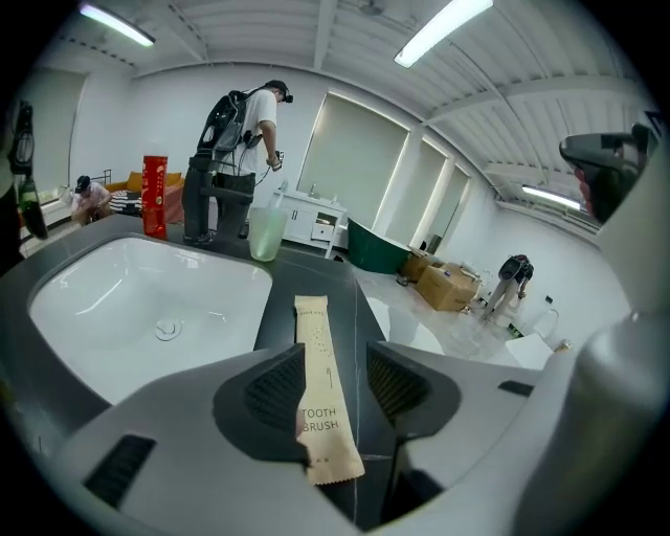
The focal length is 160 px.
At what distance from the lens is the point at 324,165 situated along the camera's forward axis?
7.641 feet

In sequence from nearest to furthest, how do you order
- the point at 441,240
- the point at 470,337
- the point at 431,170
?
the point at 470,337
the point at 431,170
the point at 441,240

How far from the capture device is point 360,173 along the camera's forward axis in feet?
8.204

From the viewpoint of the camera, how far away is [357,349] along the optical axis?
20.7cm

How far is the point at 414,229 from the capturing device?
10.385 ft

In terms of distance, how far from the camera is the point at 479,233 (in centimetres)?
326.5

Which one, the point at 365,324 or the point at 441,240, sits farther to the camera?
the point at 441,240

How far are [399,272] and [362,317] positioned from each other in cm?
287.4

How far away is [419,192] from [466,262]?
1614 mm

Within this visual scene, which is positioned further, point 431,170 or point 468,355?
point 431,170

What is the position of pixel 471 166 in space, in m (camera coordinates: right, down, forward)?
(3.008, -2.263, 2.541)

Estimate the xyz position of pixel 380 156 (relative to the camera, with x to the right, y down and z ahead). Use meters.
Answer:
(0.766, -1.964, 2.403)

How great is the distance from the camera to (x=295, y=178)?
228.5 centimetres

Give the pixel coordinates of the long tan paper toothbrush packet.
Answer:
[314, 345]

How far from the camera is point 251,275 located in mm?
274

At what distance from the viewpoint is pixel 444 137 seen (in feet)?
7.089

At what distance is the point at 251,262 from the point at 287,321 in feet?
0.560

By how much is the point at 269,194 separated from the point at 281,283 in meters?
2.552
